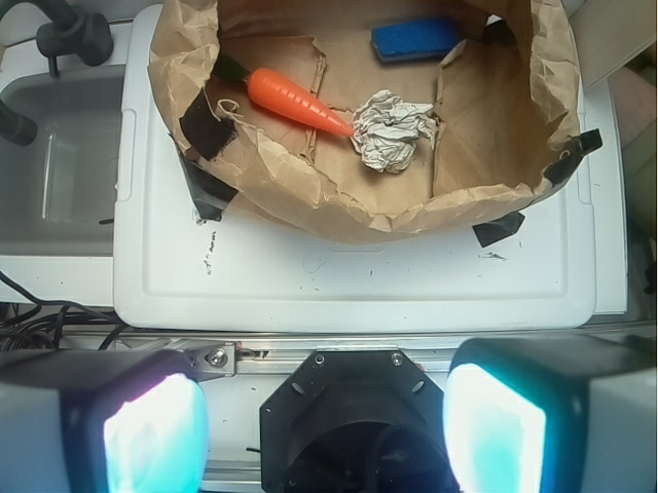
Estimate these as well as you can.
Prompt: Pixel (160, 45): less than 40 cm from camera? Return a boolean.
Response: true

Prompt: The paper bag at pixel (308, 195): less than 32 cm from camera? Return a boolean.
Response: true

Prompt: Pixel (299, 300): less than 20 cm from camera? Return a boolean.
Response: false

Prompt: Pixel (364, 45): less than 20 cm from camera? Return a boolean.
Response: false

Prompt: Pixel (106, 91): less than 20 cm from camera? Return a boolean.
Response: false

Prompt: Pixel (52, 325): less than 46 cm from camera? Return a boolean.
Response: true

